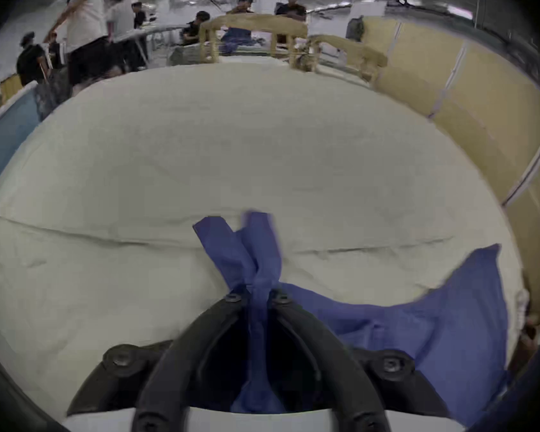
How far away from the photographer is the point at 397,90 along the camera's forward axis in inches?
48.51

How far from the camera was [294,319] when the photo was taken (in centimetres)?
6.5

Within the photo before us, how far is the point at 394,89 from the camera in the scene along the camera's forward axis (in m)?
1.25

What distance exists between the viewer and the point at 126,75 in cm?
23.6
